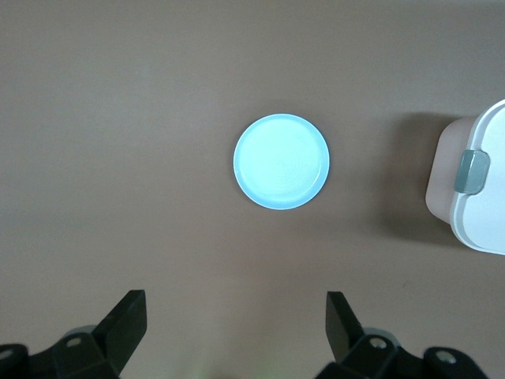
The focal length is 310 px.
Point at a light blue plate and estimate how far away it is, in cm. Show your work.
Location: (281, 158)
Endpoints: (247, 195), (315, 128)
Apparent size = √((315 − 247)² + (195 − 128)²) = 95 px
Real size ≈ 18.5 cm
Distance = focal length × real size ÷ apparent size = 310 × 18.5 ÷ 95 = 60.4 cm
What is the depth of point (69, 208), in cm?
64.2
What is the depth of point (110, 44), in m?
0.582
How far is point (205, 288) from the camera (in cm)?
66.4
